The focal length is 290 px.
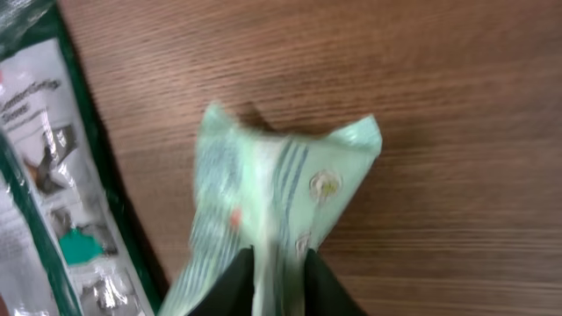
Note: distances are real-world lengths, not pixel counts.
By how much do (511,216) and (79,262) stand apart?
0.778 feet

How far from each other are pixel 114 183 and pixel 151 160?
0.031m

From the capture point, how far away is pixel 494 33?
11.5 cm

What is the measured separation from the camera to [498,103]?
0.389 ft

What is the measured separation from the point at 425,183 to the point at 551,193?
49 mm

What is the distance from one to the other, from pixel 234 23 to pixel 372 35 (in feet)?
0.221

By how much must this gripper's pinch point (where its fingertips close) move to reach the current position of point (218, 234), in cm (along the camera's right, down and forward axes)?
(-3.2, 0.7, 6.0)

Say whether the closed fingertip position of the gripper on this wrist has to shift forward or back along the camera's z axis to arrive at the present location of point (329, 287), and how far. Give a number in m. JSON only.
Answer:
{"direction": "back", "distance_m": 0.029}

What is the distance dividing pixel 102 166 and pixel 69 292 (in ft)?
0.297

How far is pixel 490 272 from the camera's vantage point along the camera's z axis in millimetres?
130

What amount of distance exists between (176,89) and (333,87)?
0.085m

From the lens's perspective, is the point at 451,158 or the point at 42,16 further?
the point at 42,16

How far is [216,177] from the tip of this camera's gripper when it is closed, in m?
0.071

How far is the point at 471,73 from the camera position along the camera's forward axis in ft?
0.392

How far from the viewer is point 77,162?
16.7cm

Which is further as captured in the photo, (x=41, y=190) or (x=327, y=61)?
(x=41, y=190)

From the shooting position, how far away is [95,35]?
16.4 centimetres

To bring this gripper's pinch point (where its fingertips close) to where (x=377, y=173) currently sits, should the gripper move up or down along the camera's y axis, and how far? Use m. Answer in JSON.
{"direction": "up", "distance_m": 0.027}

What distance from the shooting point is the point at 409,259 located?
0.139 m

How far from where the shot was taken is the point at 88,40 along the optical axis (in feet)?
0.545

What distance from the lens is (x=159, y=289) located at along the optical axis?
7.17 inches

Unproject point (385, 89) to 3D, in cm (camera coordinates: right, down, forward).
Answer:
(4.9, -3.1, 12.9)

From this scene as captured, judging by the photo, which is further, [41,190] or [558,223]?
[41,190]

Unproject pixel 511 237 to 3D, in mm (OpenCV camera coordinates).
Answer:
(104, 36, 126)

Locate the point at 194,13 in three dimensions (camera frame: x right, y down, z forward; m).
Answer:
(-0.043, -0.074, 0.147)
